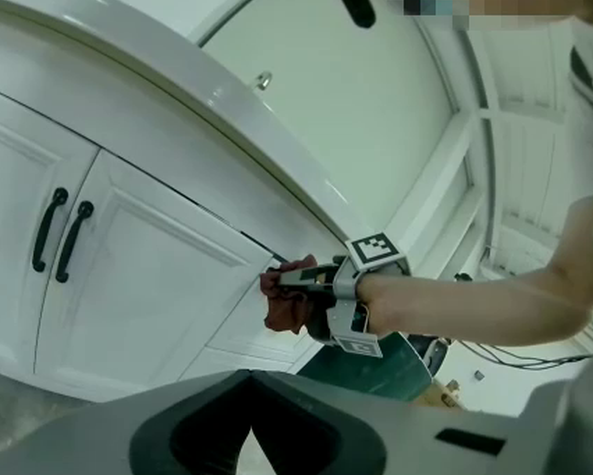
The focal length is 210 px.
Prompt: For this image, determine the depth of the cloth @ (286,301). Answer in centimeters.
Response: Close to 31.3 centimetres.

Prompt: For this image, determine the depth of the cabinet @ (144,291). Answer in centimeters.
Response: Close to 24.3 centimetres.

Prompt: For this image, determine the depth of the surface at (223,149). Answer in centimeters.
Response: Close to 24.8 centimetres.

Prompt: For this image, determine the depth of the surface at (226,340). Answer in centimeters.
Response: Close to 36.2 centimetres.

Prompt: For this image, determine the depth of the surface at (299,259). Answer in centimeters.
Response: Close to 38.2 centimetres.

Prompt: For this image, determine the depth of the surface at (141,187). Answer in centimeters.
Response: Close to 20.6 centimetres.

Prompt: Which sits closer to the camera, the surface at (364,304) or the surface at (280,184), in this frame?
Response: The closer one is the surface at (364,304).

